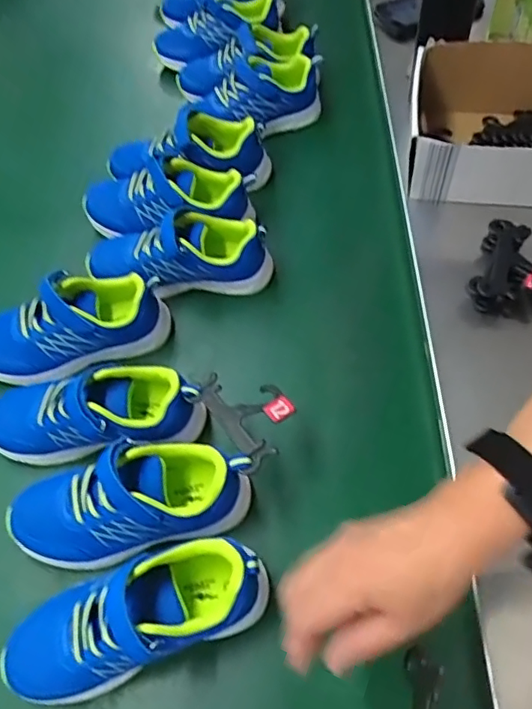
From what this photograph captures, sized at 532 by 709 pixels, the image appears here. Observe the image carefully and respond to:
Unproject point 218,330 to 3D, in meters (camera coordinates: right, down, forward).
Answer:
(-0.053, -0.027, 0.616)

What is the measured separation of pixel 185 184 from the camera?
663 millimetres

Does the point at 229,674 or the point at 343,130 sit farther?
the point at 343,130

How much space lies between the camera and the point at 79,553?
46.2 cm

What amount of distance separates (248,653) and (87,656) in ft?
0.415

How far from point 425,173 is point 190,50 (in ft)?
1.541

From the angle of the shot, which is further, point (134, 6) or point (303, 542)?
point (134, 6)

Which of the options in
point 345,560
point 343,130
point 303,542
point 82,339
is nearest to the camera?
point 345,560

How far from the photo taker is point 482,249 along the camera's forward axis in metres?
0.613

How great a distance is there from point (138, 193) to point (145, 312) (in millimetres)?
176

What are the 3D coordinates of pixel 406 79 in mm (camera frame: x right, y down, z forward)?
(204, -398, 802)

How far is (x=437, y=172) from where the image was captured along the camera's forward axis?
2.032 feet

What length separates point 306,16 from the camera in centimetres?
100.0

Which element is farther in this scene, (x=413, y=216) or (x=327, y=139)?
(x=327, y=139)

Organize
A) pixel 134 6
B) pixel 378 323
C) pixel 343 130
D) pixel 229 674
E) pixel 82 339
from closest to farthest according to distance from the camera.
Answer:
pixel 229 674
pixel 82 339
pixel 378 323
pixel 343 130
pixel 134 6

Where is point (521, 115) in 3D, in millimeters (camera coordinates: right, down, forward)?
(330, -308, 713)

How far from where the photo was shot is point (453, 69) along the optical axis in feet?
2.313

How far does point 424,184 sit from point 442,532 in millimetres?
451

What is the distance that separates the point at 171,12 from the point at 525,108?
61.4 cm

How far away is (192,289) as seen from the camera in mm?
629

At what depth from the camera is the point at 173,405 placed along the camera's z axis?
1.616ft

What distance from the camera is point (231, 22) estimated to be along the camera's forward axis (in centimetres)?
85.5

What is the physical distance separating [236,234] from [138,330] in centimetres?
16.0
